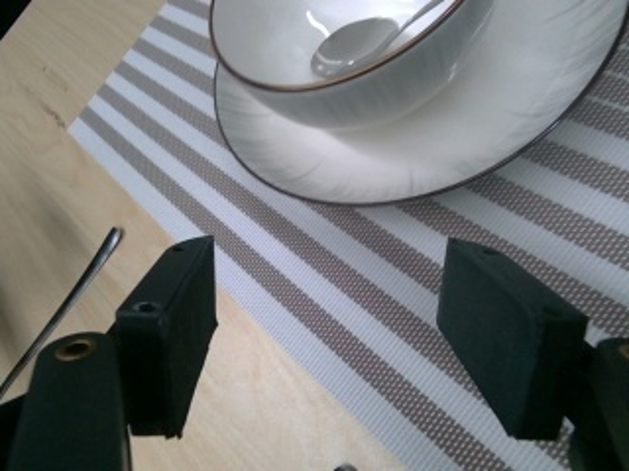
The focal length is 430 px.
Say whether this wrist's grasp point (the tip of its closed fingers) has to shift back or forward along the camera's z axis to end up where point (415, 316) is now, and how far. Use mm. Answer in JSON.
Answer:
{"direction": "forward", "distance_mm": 64}

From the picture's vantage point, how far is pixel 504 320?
0.261 feet

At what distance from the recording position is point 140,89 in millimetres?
301

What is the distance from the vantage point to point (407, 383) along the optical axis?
0.558ft

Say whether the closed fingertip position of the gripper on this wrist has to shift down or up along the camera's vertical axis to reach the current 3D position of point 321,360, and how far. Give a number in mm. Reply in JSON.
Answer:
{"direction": "down", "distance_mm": 46}

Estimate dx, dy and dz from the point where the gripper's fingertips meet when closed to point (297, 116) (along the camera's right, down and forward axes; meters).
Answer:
(-0.008, -0.054, 0.052)

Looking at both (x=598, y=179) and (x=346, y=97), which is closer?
(x=346, y=97)

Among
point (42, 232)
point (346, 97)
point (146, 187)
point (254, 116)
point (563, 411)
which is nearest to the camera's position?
point (563, 411)

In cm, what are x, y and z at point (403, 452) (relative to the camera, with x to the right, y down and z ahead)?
(3.4, 8.2, 16.2)

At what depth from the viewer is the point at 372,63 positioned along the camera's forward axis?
0.441ft

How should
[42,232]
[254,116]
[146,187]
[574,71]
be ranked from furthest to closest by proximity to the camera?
[42,232], [146,187], [254,116], [574,71]

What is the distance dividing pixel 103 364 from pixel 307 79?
17.0cm

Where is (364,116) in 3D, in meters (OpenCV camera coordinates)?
(0.018, -0.044, 0.159)

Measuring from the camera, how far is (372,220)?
0.651 ft

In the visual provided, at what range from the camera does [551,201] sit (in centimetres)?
17.3

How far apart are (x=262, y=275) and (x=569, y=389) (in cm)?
15.5

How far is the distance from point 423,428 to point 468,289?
3.70 inches

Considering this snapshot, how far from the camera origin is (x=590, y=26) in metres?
0.170

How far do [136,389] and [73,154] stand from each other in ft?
0.970

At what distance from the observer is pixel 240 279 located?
0.215 metres

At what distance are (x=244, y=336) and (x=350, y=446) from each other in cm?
6.8

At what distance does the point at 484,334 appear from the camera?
8.6cm

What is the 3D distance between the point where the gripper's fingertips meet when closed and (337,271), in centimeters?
8.5

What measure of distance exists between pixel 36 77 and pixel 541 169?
0.412 metres

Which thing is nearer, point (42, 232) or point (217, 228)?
point (217, 228)

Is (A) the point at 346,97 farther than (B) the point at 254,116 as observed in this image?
No

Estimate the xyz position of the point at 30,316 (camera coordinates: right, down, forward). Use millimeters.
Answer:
(-187, 54, 267)
